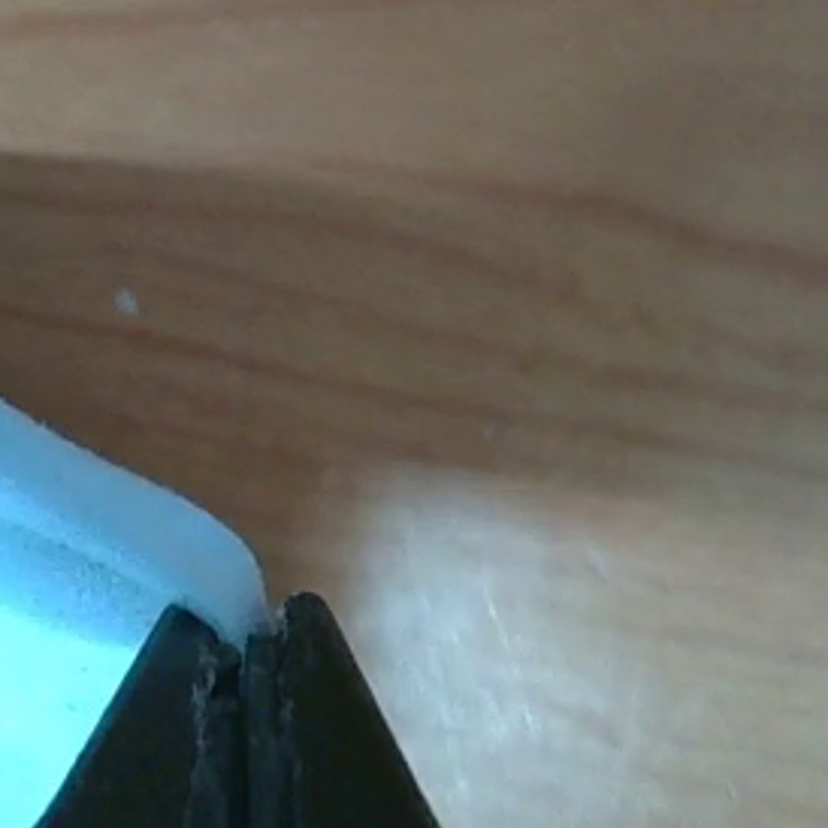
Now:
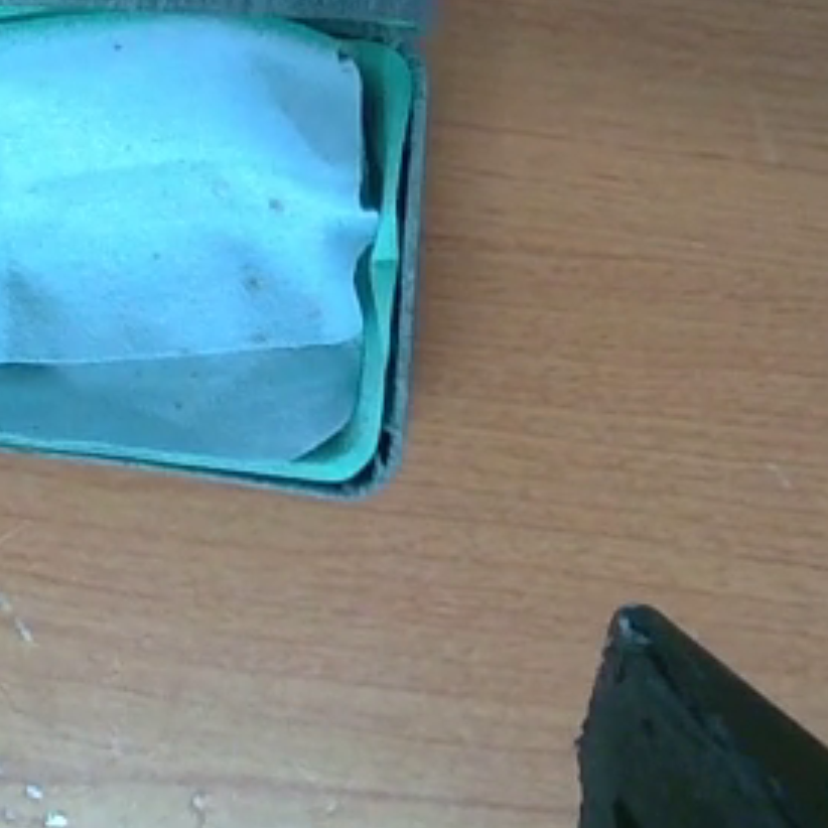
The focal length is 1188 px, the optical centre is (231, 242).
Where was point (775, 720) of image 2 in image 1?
on the gripper
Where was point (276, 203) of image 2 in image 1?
out of view
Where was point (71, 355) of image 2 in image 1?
out of view
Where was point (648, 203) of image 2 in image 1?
out of view
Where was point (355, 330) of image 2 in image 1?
out of view
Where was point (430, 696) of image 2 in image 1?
out of view
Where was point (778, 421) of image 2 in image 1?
out of view
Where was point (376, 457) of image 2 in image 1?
out of view
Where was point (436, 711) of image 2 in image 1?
out of view
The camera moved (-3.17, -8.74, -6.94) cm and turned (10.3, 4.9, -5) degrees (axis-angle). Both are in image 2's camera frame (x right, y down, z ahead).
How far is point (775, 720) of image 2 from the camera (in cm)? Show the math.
Match in image 1: it moves with the camera, so can't triangulate
Depth by eye ~ 7.3 cm
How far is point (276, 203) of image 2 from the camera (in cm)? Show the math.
Match in image 1: out of view, so can't triangulate
Depth by eye ~ 17.5 cm
